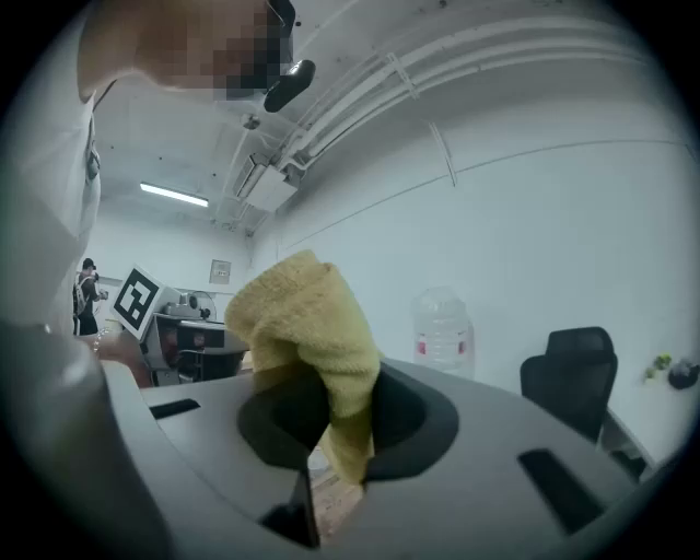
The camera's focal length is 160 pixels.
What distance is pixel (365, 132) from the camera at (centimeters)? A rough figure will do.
149cm
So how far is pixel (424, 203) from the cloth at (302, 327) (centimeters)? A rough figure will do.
120cm
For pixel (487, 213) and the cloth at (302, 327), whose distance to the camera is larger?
pixel (487, 213)
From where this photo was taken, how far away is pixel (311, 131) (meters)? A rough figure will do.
1.15m
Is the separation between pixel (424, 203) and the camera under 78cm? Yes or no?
no
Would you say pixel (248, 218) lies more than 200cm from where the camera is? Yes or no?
yes
